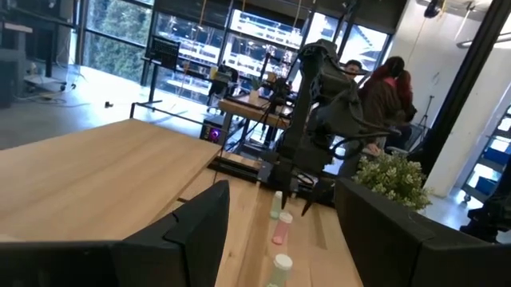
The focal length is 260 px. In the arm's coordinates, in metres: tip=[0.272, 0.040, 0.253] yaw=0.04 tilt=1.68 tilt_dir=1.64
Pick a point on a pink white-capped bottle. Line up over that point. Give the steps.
Pink white-capped bottle: at (284, 218)
Going straight down, the gripper lands: below the image
Gap right in the image ~ 0.100 m
Gap up in the image ~ 0.358 m
Image right, in the arm's axes = (cos(yaw), sin(yaw)) = (cos(0.04), sin(0.04)) = (0.999, 0.040)
Image up, in the arm's axes = (-sin(yaw), cos(yaw)) = (-0.040, 0.999)
Move = gap right * image right + gap up * image up = 0.100 * (0.999, 0.040) + 0.358 * (-0.040, 0.999) = (0.086, 0.362) m
Target = tip + move = (0.272, 0.040) + (0.086, 0.362) = (0.358, 0.402) m
Length of the move = sqrt(0.086**2 + 0.362**2) = 0.372 m
Already lined up (within 0.02 m)? 0.372 >= 0.02, so no
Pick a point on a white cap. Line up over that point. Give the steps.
White cap: at (283, 261)
Going straight down, the gripper lands: below the image
Gap right in the image ~ 0.086 m
Gap up in the image ~ 0.229 m
Image right, in the arm's axes = (cos(yaw), sin(yaw)) = (cos(0.04), sin(0.04)) = (0.999, 0.040)
Image up, in the arm's axes = (-sin(yaw), cos(yaw)) = (-0.040, 0.999)
Move = gap right * image right + gap up * image up = 0.086 * (0.999, 0.040) + 0.229 * (-0.040, 0.999) = (0.077, 0.232) m
Target = tip + move = (0.272, 0.040) + (0.077, 0.232) = (0.349, 0.272) m
Length of the move = sqrt(0.077**2 + 0.232**2) = 0.244 m
Already lined up (within 0.02 m)? 0.244 >= 0.02, so no
